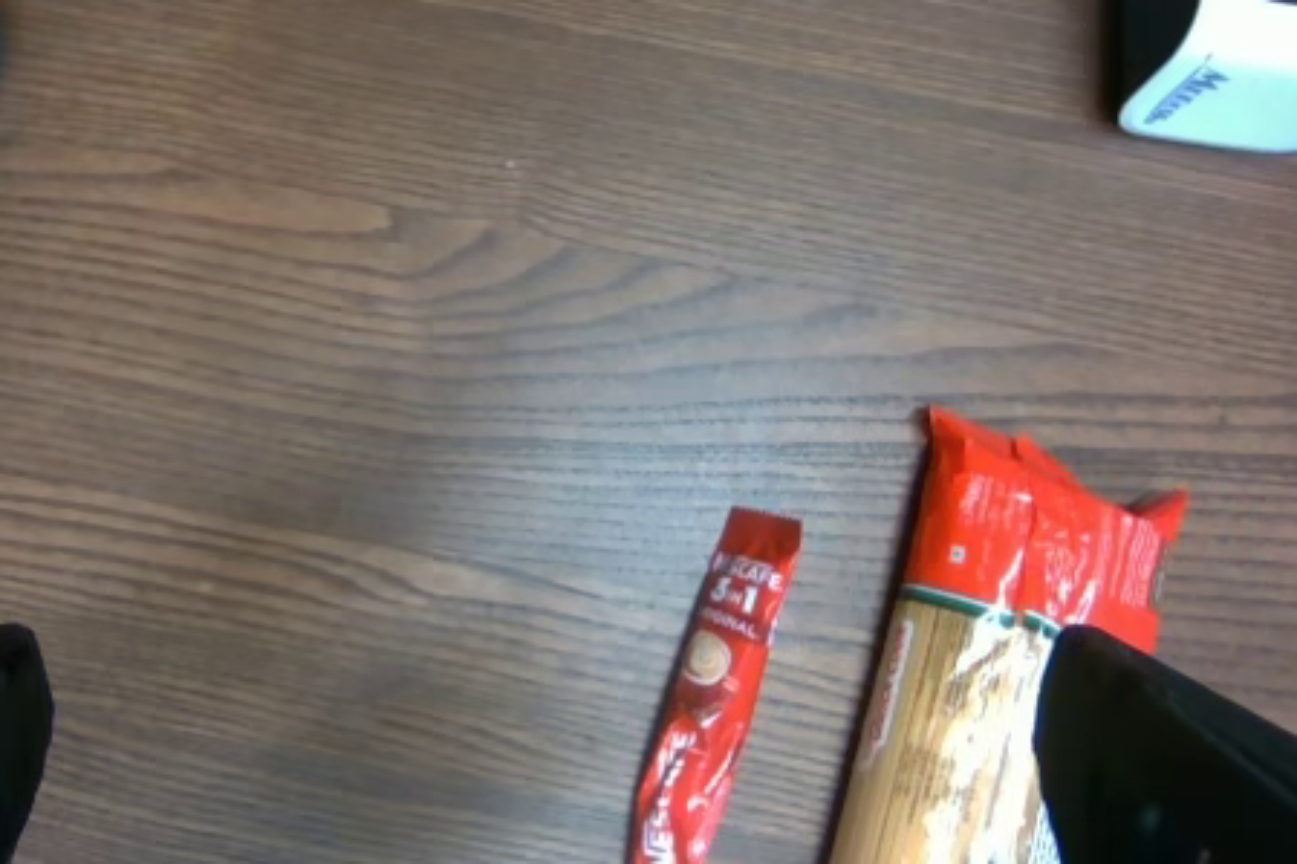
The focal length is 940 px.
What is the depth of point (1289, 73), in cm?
32.9
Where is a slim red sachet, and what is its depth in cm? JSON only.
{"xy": [683, 793], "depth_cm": 30.5}
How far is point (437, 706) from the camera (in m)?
0.32
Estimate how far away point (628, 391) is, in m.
0.34
